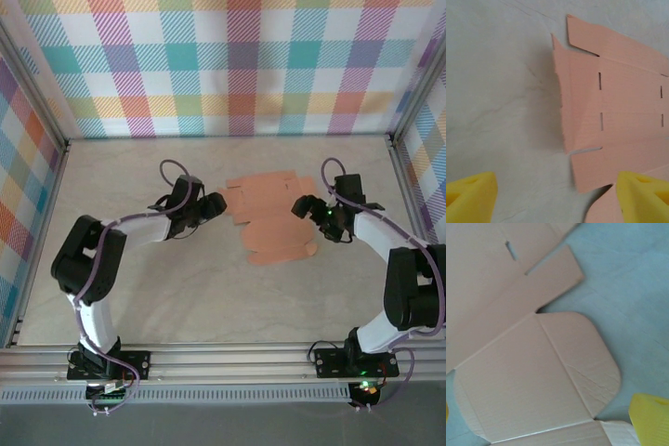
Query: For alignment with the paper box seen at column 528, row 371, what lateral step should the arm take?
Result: That's 8 mm to the left.
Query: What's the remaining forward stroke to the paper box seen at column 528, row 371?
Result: About 78 mm along the axis.
